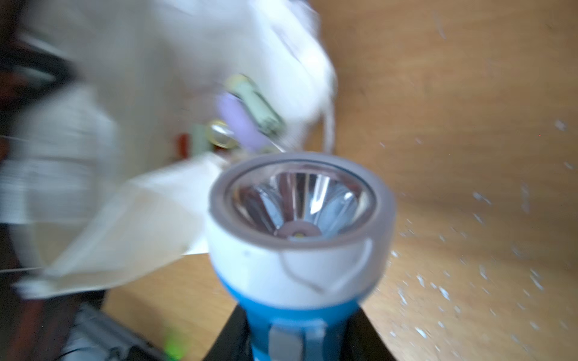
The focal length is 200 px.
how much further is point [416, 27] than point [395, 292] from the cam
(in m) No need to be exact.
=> 0.08
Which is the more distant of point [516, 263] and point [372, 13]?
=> point [372, 13]
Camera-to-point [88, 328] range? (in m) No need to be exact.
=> 0.45
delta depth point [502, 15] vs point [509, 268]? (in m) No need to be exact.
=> 0.07
